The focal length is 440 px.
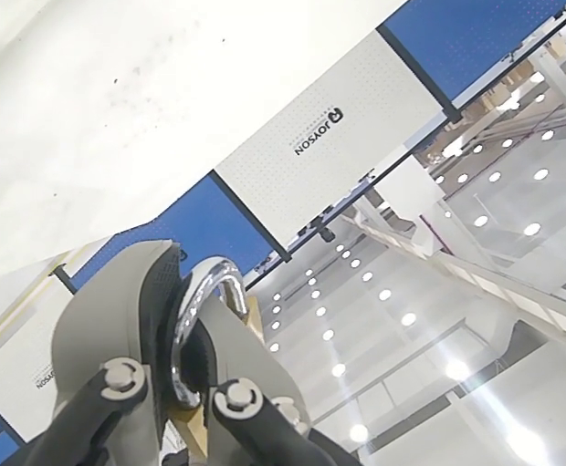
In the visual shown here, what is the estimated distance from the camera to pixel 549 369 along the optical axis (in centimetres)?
736.8

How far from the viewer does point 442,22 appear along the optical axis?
3.331 meters

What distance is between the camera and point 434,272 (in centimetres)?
851.4

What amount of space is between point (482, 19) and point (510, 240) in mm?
5737

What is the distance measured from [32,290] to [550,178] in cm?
834.4

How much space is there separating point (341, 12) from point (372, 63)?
3.132m

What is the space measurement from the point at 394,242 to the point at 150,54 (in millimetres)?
8786

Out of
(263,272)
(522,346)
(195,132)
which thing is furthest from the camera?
(522,346)

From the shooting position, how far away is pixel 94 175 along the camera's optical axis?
11.89 inches

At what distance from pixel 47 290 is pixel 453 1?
4.072m

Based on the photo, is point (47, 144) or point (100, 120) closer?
point (47, 144)

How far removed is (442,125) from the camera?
11.090 feet

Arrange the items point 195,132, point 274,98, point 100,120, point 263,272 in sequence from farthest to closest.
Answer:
1. point 263,272
2. point 274,98
3. point 195,132
4. point 100,120

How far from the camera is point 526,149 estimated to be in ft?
28.992

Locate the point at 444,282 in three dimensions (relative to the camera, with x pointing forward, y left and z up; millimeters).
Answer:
(8450, -2841, -906)

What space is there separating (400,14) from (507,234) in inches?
235.98

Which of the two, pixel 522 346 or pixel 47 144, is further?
pixel 522 346

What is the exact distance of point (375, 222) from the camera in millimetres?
8906

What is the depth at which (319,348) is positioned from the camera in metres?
8.782

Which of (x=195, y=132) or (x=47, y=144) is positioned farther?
(x=195, y=132)

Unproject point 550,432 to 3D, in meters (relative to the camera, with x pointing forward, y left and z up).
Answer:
(6.845, -3.946, -2.954)

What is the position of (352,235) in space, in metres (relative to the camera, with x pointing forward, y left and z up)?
(8.996, -1.325, -0.073)

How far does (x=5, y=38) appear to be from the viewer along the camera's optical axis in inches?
5.23
